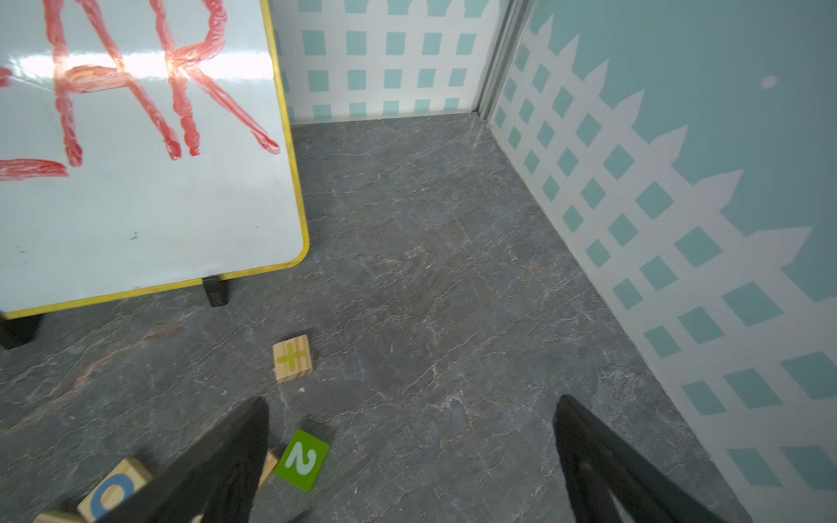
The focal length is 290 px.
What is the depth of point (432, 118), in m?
0.51
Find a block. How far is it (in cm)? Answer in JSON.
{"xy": [292, 353], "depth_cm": 26.0}
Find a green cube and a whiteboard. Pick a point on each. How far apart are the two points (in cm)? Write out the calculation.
Green cube: at (301, 463), depth ≈ 21.9 cm
Whiteboard: at (123, 220), depth ≈ 24.2 cm
Gap in the image plane ≈ 23.2 cm
Depth gap = 24.2 - 21.9 = 2.3 cm
Straight-line distance = √(gap in the image plane² + depth gap²) = √(23.2² + 2.3²) = 23.3 cm
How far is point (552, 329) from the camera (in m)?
0.33
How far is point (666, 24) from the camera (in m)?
0.29
